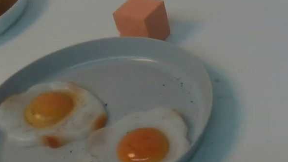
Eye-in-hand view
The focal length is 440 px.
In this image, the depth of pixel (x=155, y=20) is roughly 41.2 centimeters.
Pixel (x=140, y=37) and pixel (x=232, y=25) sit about 9.3 centimeters from each other.
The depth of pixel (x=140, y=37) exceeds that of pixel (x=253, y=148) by 10.4 centimeters.
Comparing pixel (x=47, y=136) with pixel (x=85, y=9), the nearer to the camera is pixel (x=47, y=136).
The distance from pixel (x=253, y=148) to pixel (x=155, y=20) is 16.5 centimeters.
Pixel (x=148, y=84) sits 37.6 centimeters from the camera.
